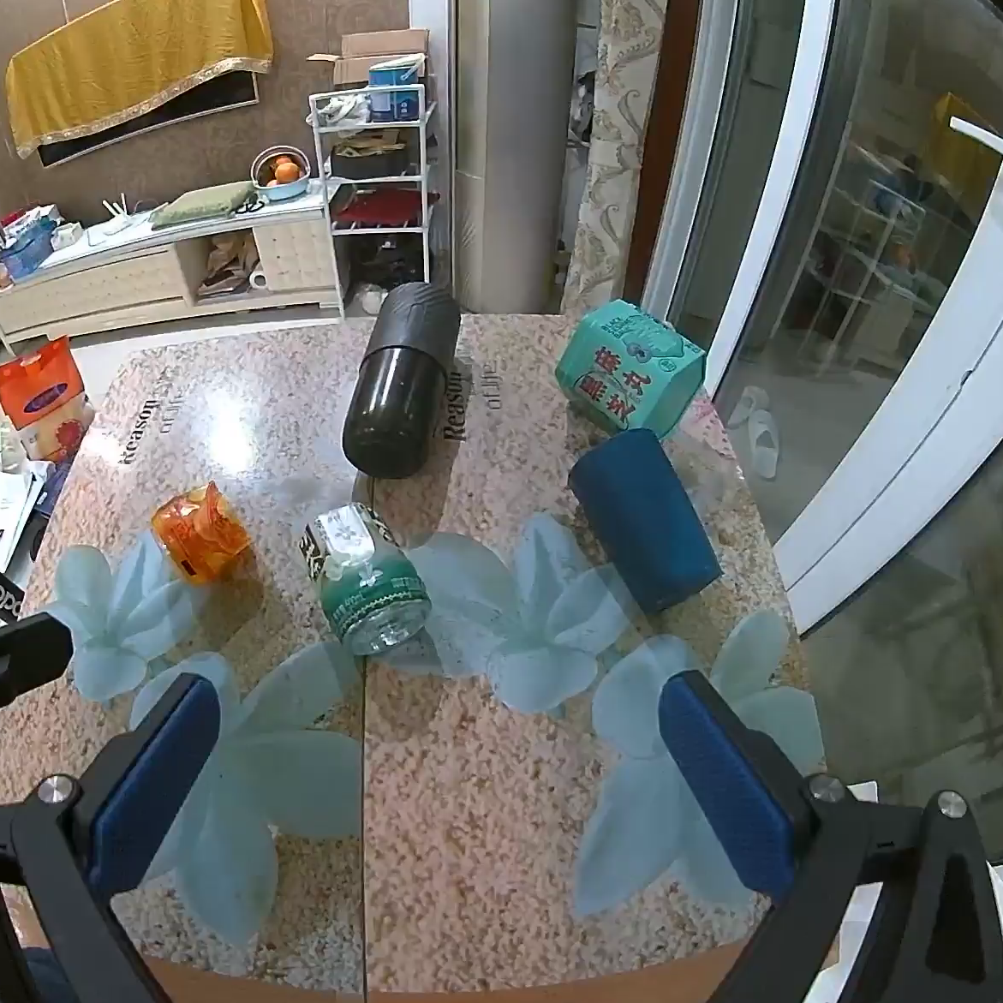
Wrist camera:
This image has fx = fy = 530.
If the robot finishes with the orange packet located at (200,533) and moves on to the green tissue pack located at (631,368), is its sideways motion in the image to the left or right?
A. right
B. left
A
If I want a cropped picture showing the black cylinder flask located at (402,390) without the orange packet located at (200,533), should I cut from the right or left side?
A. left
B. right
A
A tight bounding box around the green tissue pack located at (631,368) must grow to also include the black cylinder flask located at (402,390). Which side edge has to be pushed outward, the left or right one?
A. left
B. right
A
